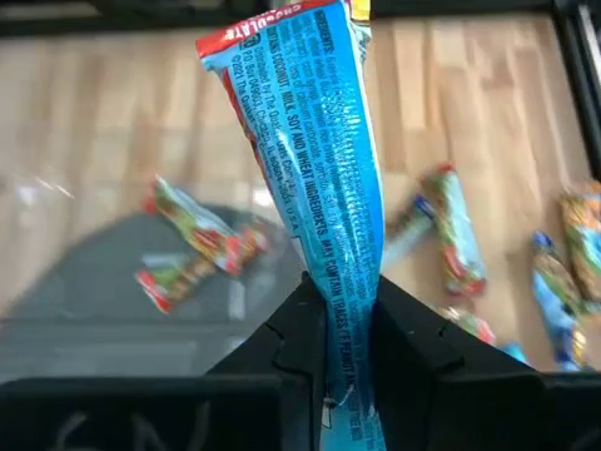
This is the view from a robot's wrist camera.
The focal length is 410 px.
Q: Say the depth of the blue granola bar at pixel (x=322, y=164).
A: 3.4 inches
Q: Where along the depth axis is point (x=258, y=385), counting from the camera?
A: 1.4 inches
Q: Range to point (x=413, y=342)?
A: 2.7 inches
Q: What is the depth value of point (x=232, y=244)?
A: 15.1 inches
Q: If I'm looking through this camera, how far away is point (x=79, y=269)?
A: 16.4 inches
Q: Which would the camera see as farther away: point (x=167, y=318) or point (x=29, y=208)?
A: Point (x=29, y=208)
Q: How far back from the lens is point (x=45, y=84)?
A: 19.7 inches
